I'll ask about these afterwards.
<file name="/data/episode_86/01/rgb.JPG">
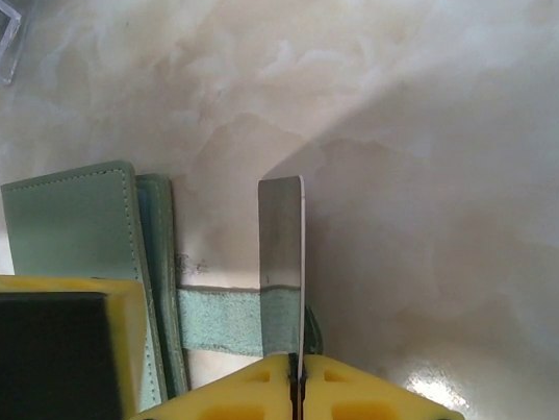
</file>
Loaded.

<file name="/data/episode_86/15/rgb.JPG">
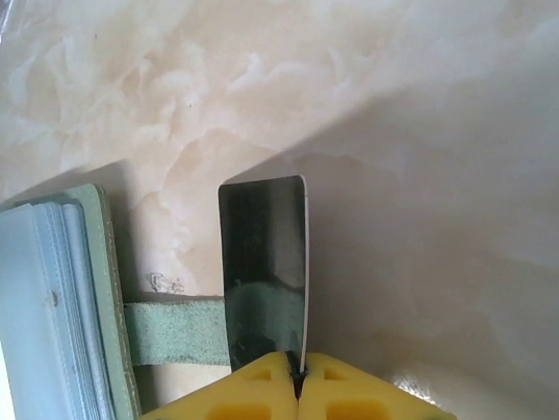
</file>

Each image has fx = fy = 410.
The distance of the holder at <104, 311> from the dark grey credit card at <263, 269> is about 7.0 centimeters.
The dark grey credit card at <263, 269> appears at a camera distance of 9.9 centimeters.
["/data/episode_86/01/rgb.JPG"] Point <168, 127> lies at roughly 14.3 centimeters from the camera.
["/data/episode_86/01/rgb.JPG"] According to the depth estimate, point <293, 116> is 11.8 centimeters from the camera.
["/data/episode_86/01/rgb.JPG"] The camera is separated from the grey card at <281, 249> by 11.7 centimeters.
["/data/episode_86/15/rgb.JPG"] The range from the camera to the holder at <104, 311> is 13.8 centimeters.
